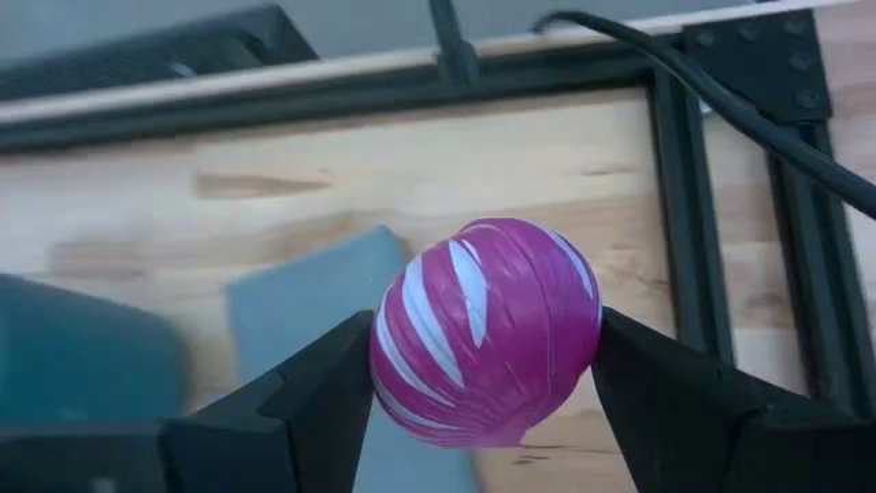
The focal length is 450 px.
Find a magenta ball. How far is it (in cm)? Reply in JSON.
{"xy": [487, 333], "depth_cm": 8.0}
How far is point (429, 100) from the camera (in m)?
0.274
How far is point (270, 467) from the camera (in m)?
0.055
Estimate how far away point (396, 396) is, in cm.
8.6
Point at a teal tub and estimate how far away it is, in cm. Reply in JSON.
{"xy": [75, 363], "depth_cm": 19.4}
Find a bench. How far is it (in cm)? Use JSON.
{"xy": [409, 178], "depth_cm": 27.3}
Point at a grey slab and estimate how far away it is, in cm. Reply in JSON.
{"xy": [296, 329], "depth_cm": 23.9}
